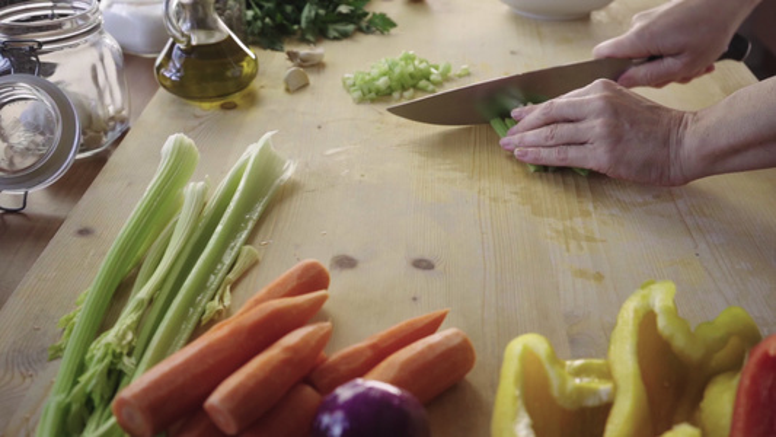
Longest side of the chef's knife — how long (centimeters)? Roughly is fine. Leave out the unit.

29

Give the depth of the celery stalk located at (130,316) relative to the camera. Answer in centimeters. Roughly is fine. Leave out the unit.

74

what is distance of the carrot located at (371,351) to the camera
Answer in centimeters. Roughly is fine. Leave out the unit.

72

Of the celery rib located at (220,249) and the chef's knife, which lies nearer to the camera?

celery rib

